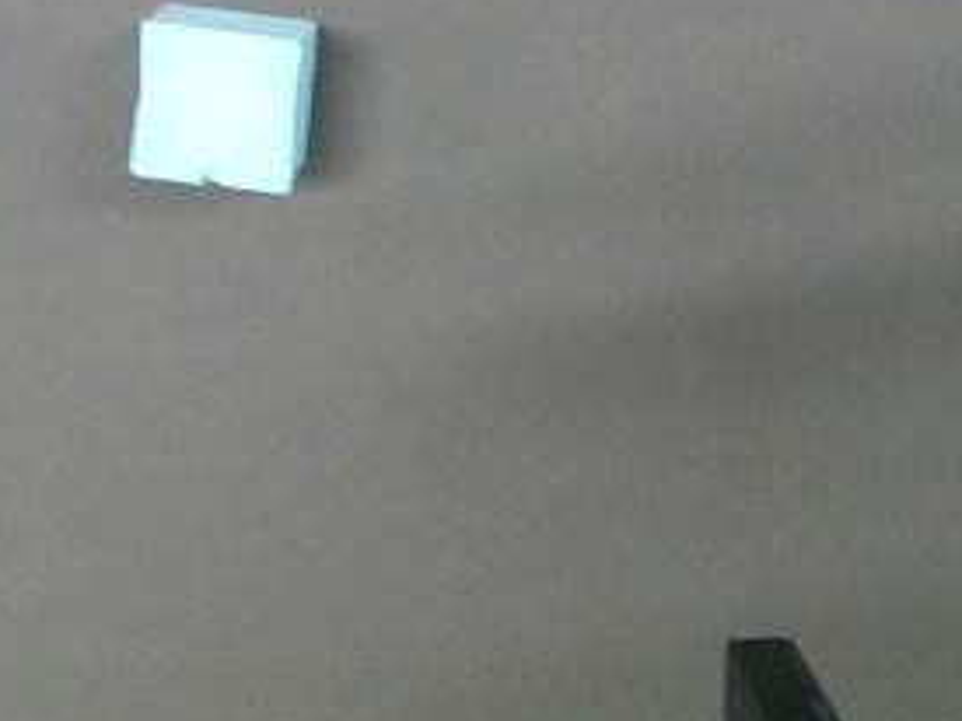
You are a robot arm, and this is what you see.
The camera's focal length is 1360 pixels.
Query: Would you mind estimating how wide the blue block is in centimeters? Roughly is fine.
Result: Around 6 cm across.
